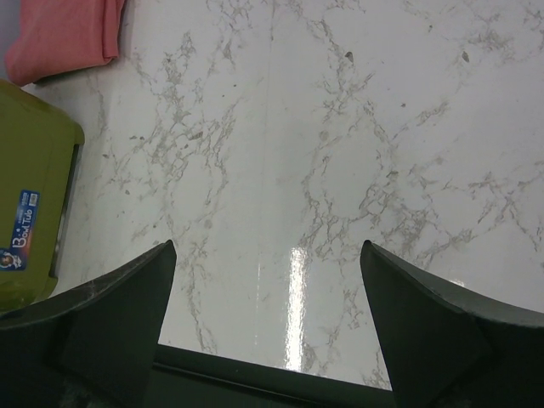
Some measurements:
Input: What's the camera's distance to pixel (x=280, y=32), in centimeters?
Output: Depth: 46.4 cm.
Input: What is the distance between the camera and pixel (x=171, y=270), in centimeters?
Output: About 14.4 cm.
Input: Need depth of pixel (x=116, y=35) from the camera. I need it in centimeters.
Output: Pixel (x=116, y=35) sits about 56.8 cm away.
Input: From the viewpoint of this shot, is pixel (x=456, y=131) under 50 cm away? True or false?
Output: True.
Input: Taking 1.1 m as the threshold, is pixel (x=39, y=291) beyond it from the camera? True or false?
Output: False.
